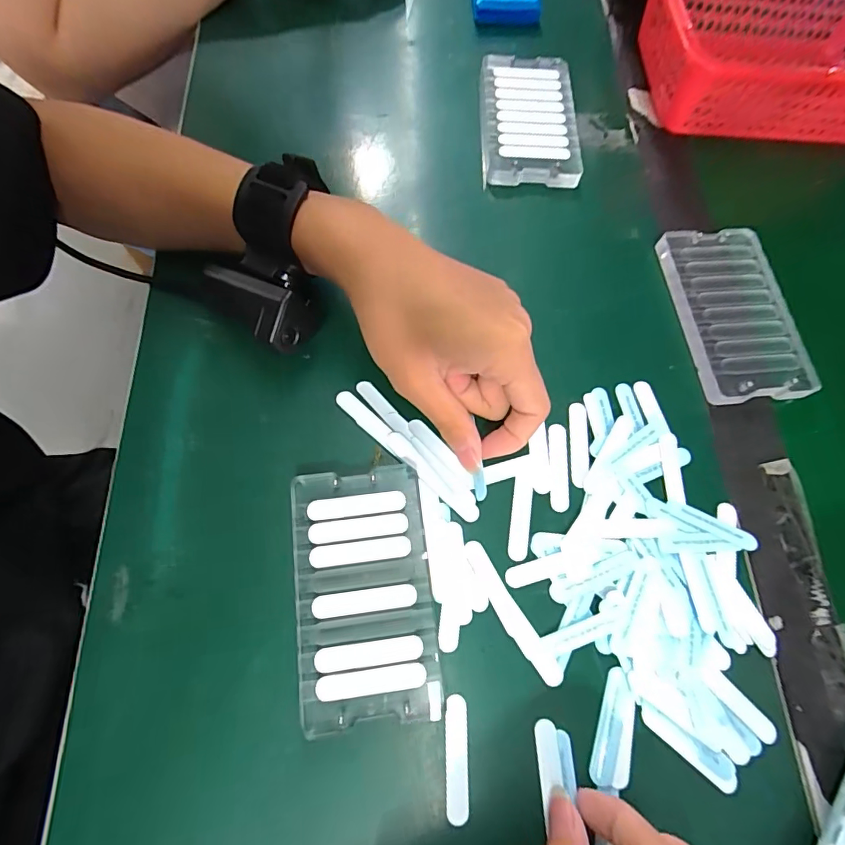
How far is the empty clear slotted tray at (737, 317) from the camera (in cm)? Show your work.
Opposite edges: (723, 229), (781, 400)
Real size ≈ 11.7 cm
Size in the image = √((781 − 723)² + (400 − 229)²) = 181 px
Focal length ≈ 470 px
Distance from the camera = focal length × real size ÷ size in the image = 470 × 11.7 ÷ 181 = 30.4 cm
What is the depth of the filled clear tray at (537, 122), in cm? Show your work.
Opposite edges: (531, 58), (531, 184)
Real size ≈ 9.6 cm
Size in the image = 184 − 58 = 126 px
Distance from the camera = focal length × real size ÷ size in the image = 470 × 9.6 ÷ 126 = 35.8 cm
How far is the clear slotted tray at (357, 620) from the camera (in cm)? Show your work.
Opposite edges: (326, 472), (349, 728)
Real size ≈ 13.1 cm
Size in the image = √((349 − 326)² + (728 − 472)²) = 257 px
Distance from the camera = focal length × real size ÷ size in the image = 470 × 13.1 ÷ 257 = 24.0 cm
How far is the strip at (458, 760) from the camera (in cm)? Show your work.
Opposite edges: (455, 694), (457, 826)
Real size ≈ 6.3 cm
Size in the image = √((457 − 455)² + (826 − 694)²) = 132 px
Distance from the camera = focal length × real size ÷ size in the image = 470 × 6.3 ÷ 132 = 22.4 cm
